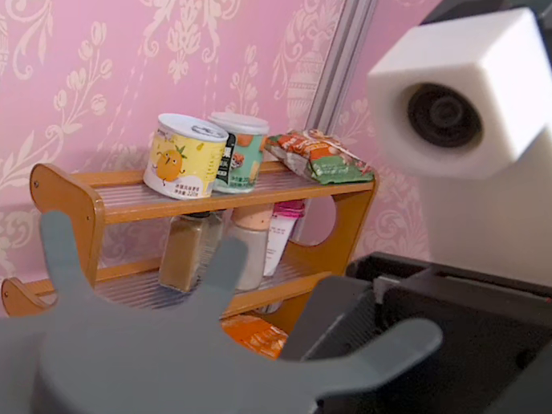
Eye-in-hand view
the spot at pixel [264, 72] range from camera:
86.0cm
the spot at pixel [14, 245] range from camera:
60.9cm
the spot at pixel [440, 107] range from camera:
16.0cm
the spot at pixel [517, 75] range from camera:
14.8cm
